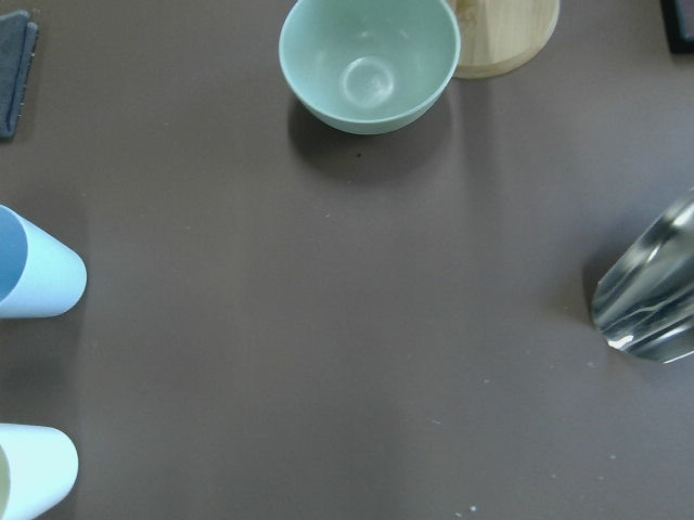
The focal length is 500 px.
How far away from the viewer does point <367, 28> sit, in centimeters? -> That's 42.4 centimeters.
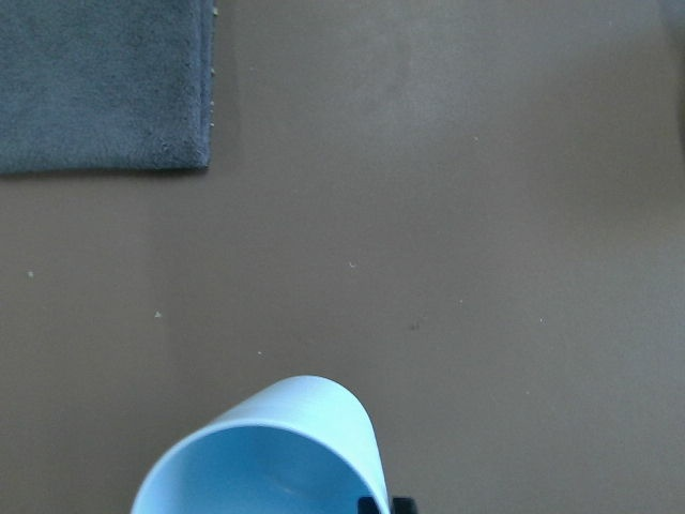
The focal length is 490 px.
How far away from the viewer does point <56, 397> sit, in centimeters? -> That's 24.9 centimeters.
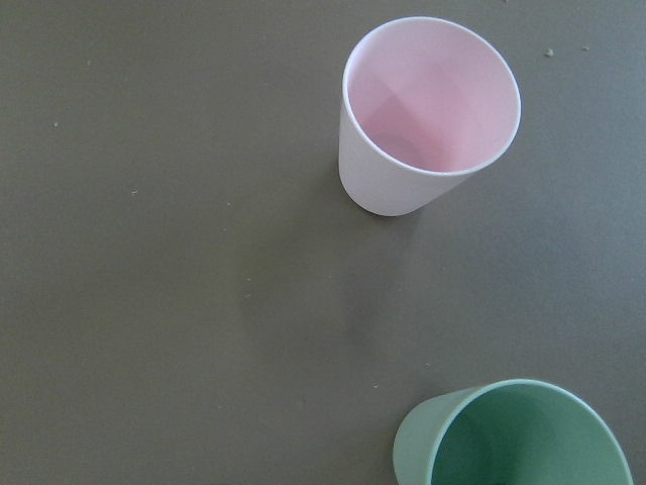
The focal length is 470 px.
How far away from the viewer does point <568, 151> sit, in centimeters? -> That's 29.2 centimeters.
